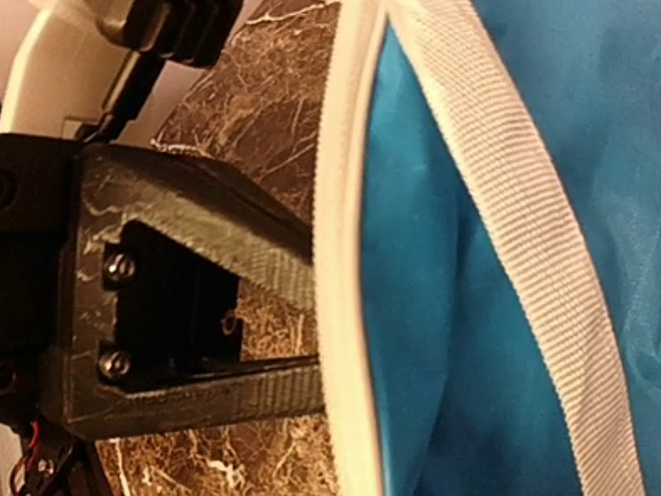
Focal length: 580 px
[request] Depth to the surface at (110, 275), please. Write numbers in words.
[reply] one hundred fifteen millimetres
[request] Give me the depth of the surface at (145, 307). Write numbers in words.
[reply] one hundred twenty-three millimetres
[request] Distance from camera: which is greater, the surface at (56, 397) or the surface at (93, 105)?
[reply] the surface at (93, 105)
